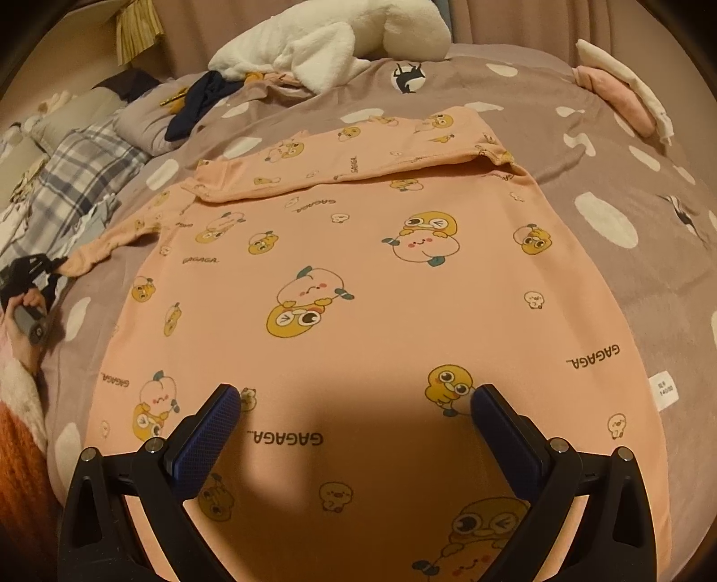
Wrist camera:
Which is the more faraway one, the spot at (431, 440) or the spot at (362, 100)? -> the spot at (362, 100)
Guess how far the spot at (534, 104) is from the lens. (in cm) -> 30 centimetres
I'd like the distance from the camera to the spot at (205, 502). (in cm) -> 8 centimetres
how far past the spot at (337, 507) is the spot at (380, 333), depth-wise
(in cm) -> 4 centimetres
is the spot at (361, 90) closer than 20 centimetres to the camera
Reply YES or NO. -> NO
